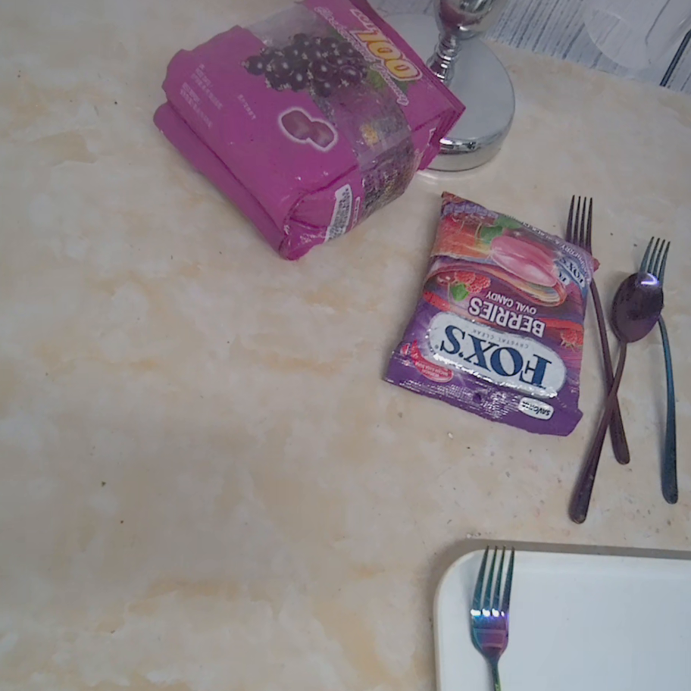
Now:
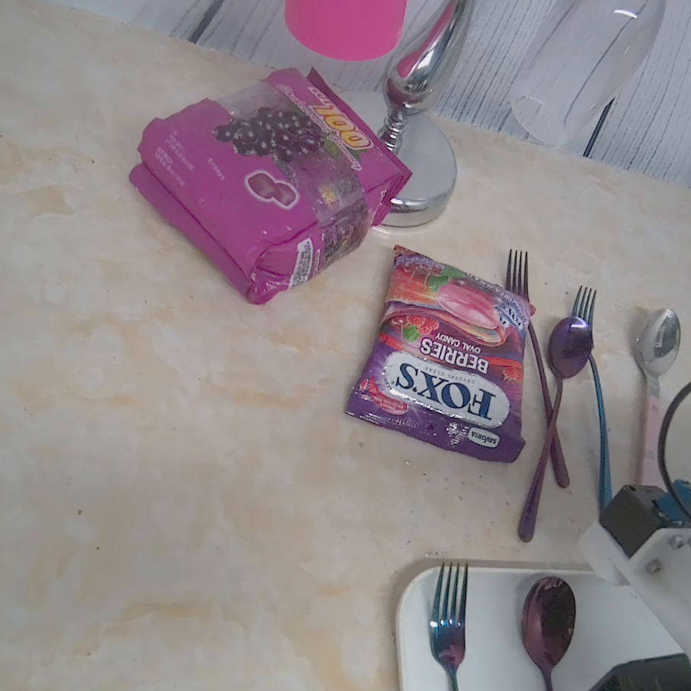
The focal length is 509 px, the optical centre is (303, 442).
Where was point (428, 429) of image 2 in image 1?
[474, 398]
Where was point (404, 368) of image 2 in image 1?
[450, 331]
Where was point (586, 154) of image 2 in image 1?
[664, 84]
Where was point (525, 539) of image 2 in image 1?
[577, 520]
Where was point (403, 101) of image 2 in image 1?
[457, 22]
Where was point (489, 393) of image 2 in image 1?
[543, 359]
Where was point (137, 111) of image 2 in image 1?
[162, 44]
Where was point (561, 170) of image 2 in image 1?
[634, 103]
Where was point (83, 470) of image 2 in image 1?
[106, 439]
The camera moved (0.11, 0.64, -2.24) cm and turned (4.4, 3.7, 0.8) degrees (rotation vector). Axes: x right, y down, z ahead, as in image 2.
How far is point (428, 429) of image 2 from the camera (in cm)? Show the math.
Same point in image 1: (474, 398)
Lens distortion: small
With the camera's turn undone = (474, 398) rotated by (-4.4, -3.7, -0.8) degrees = (437, 436)
Disparity in x = 437 − 428 = 9 px, too small to triangulate
Depth ≈ 35.6 cm
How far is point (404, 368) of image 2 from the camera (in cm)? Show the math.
Same point in image 1: (450, 331)
Lens distortion: small, but non-square pixels can throw off triangulation
Depth ≈ 35.5 cm
